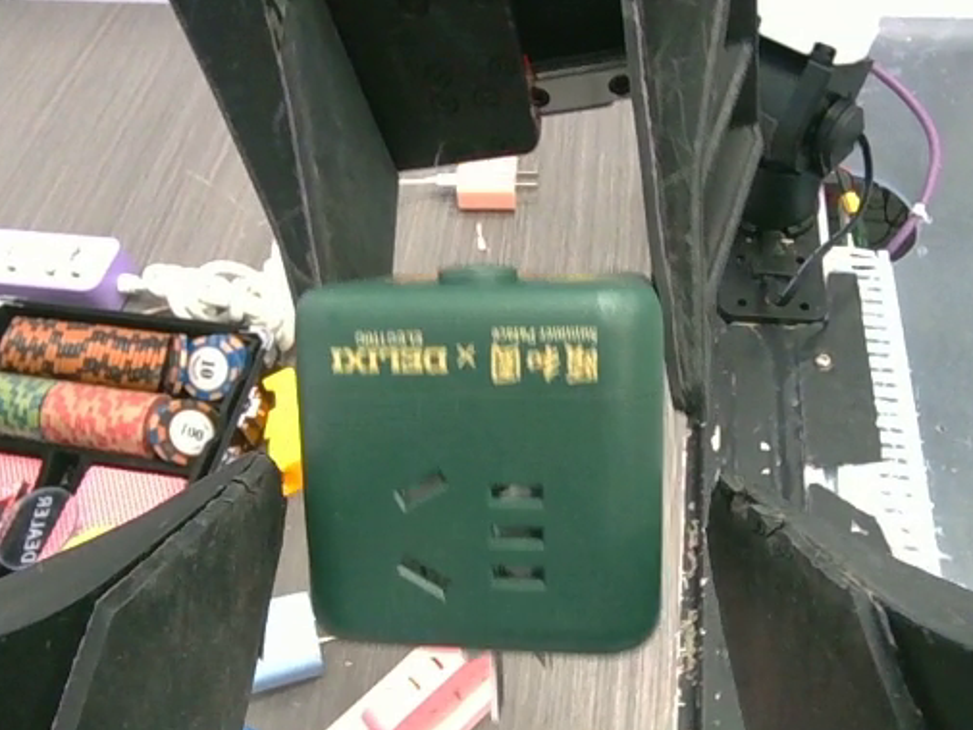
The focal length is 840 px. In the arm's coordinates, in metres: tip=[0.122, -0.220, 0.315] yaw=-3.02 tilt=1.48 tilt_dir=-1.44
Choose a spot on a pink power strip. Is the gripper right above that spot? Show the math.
Pink power strip: pixel (413, 694)
Spot straight below the gripper: (494, 486)
Offset right in the image ≈ -0.054 m
Offset up in the image ≈ 0.022 m, after correcting for the viewing angle (in raw pixels, the point is below the landing spot)
Image right, in the arm's axes = (cos(yaw), sin(yaw)) = (cos(-3.02), sin(-3.02)) = (-0.993, -0.121)
Image up, in the arm's axes = (-sin(yaw), cos(yaw)) = (0.121, -0.993)
Move = offset right · image right + offset up · image up = -0.054 · (-0.993, -0.121) + 0.022 · (0.121, -0.993) = (0.056, -0.015) m
New position = tip + move = (0.122, -0.220) + (0.056, -0.015) = (0.178, -0.235) m
Distance to move = √(0.056² + (-0.015)²) = 0.058 m
Lined up (within 0.02 m)? 0.058 ≥ 0.02, so no
